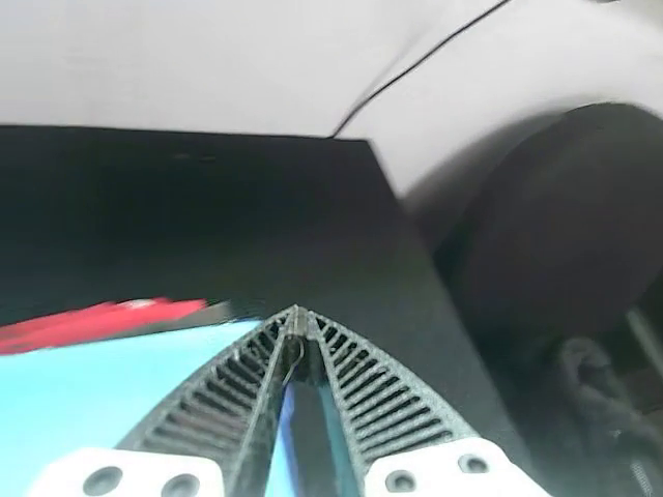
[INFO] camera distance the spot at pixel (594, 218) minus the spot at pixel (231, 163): 12 cm.
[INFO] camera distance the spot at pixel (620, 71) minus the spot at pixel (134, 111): 17 cm.
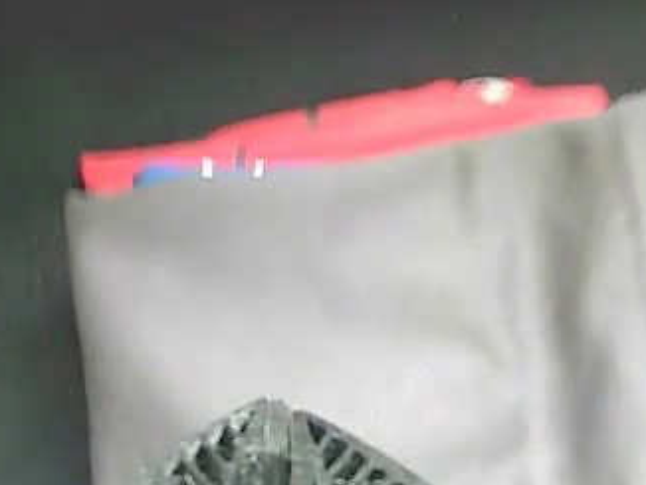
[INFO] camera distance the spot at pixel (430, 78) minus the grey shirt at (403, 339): 9 cm.
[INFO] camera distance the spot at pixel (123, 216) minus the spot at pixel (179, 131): -7 cm.
